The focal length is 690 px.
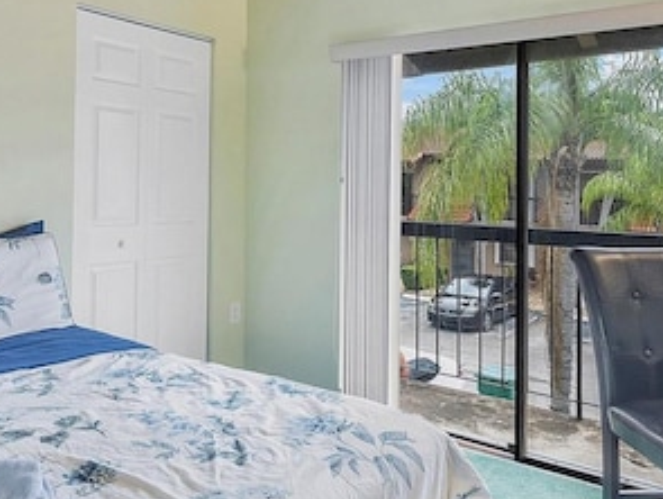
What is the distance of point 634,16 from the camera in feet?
9.13

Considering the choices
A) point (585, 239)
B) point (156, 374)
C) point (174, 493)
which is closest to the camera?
point (174, 493)

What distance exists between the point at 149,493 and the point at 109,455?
0.69 ft

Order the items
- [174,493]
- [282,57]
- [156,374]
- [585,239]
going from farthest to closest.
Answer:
[282,57], [585,239], [156,374], [174,493]

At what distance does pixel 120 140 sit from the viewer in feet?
10.9

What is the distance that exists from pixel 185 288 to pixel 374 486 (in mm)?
2387

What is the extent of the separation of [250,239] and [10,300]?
173 cm

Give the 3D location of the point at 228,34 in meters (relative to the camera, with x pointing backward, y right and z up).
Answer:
(-3.83, -0.60, 1.24)

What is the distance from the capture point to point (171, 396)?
193 centimetres

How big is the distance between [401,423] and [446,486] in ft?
0.59

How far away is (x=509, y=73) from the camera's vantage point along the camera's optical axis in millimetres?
3242

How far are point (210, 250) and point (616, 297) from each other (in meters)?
2.21

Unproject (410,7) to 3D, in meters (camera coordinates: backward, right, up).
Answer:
(-3.37, 0.38, 1.20)

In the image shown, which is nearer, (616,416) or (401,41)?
(616,416)

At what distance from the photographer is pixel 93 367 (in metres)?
2.16

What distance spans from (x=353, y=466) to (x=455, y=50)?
235 cm

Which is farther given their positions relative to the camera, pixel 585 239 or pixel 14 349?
pixel 585 239

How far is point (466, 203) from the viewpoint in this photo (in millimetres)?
3432

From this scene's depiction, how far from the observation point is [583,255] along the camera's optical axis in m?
2.36

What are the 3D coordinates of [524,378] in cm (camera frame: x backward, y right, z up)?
(-336, 87, -58)

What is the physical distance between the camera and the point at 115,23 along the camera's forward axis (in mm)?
3244

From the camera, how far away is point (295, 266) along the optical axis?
3874mm

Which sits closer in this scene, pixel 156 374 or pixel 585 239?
pixel 156 374
